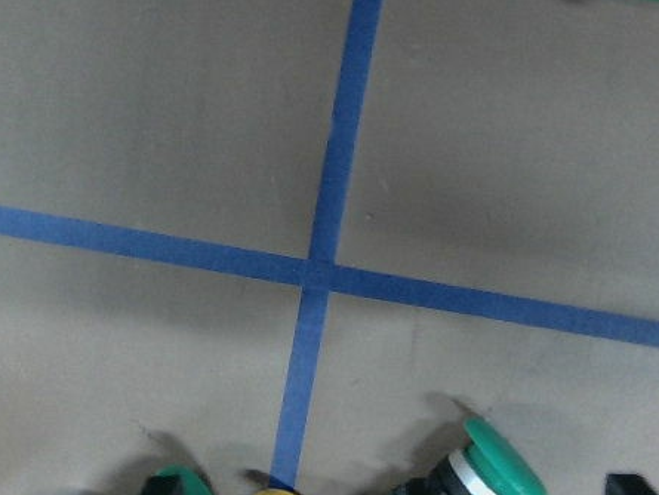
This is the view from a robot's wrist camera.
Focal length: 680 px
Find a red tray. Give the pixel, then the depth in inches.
not in the image
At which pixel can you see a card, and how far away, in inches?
card not visible
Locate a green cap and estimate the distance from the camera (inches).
(508, 463), 9.1 inches
